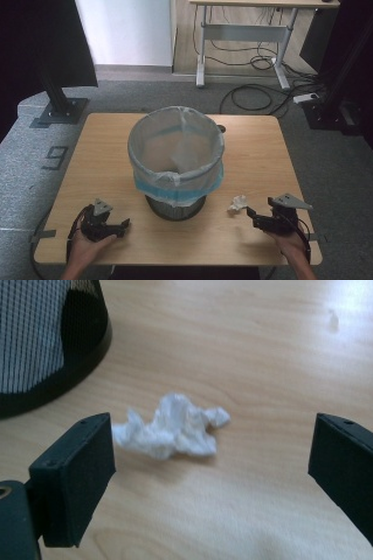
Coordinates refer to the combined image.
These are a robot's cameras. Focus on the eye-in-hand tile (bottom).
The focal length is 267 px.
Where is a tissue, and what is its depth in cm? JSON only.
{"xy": [172, 427], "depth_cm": 16.7}
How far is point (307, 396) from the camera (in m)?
0.19
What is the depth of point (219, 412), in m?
0.18
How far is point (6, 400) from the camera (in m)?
0.20
